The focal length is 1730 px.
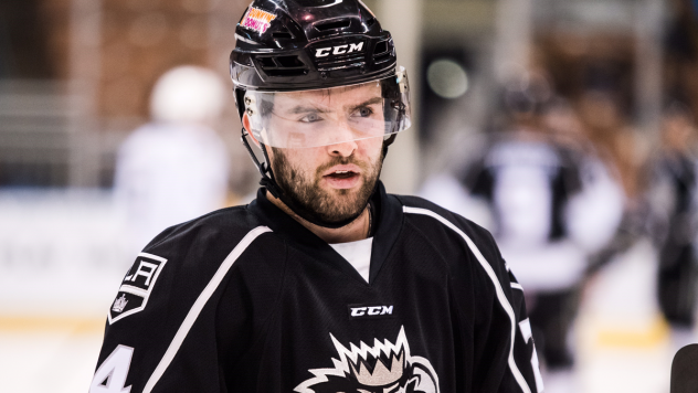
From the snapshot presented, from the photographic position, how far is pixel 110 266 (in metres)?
12.6

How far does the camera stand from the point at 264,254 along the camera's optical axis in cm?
280

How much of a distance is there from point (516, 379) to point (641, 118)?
11971 mm

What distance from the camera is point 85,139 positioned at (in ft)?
44.2

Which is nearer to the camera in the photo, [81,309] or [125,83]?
[81,309]

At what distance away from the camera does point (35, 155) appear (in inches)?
517

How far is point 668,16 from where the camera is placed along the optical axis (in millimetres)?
17891

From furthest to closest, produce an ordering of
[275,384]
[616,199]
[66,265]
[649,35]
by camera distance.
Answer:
[649,35], [66,265], [616,199], [275,384]

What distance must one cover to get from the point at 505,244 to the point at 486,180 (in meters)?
0.34

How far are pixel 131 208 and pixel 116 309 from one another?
725 centimetres

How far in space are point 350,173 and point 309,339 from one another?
322 millimetres

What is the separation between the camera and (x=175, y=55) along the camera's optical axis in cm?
1577

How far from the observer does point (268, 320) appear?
2707 mm

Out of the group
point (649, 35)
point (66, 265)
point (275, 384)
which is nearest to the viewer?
point (275, 384)

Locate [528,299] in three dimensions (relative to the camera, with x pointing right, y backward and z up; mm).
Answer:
(906, -8750, -521)

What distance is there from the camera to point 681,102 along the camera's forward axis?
15406 mm

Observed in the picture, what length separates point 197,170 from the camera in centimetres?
991

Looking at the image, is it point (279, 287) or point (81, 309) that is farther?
point (81, 309)

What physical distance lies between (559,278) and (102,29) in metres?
7.60

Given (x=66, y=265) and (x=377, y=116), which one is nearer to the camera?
(x=377, y=116)

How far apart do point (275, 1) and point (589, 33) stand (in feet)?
44.5

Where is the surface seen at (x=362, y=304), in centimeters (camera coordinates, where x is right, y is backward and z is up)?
(2, -281, -17)

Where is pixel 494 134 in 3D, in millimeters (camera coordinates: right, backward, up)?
(732, -8742, 315)
